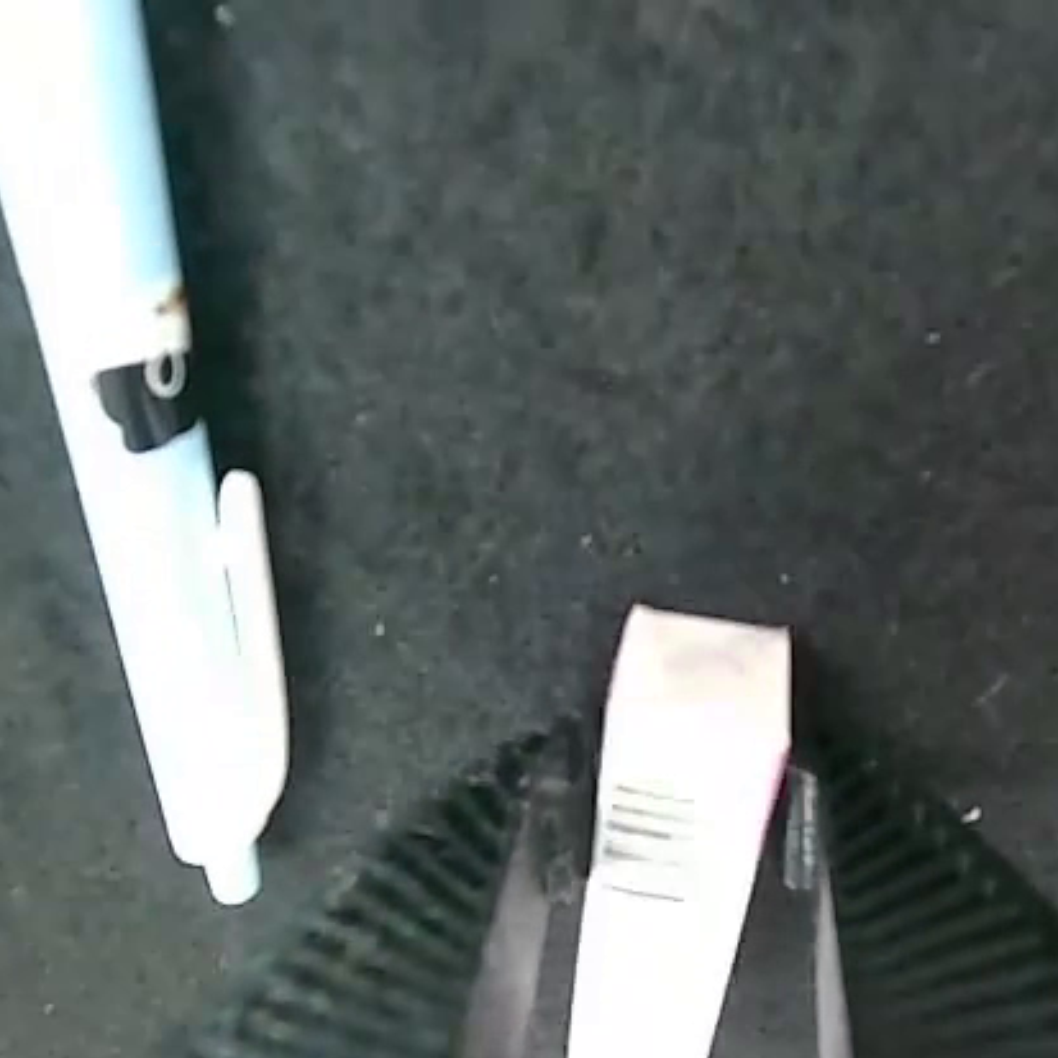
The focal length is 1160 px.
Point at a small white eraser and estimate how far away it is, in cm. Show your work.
Pixel: (672, 874)
Endpoints: (594, 838), (756, 865)
Apparent size = √((756 − 594)² + (865 − 838)²) = 164 px
Actual size ≈ 1.7 cm
Depth = focal length × actual size ÷ apparent size = 1160 × 1.7 ÷ 164 = 12.0 cm
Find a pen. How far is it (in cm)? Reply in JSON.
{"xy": [134, 413], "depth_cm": 9.6}
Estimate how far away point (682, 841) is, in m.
0.12
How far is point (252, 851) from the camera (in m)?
0.13
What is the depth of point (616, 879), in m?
0.12
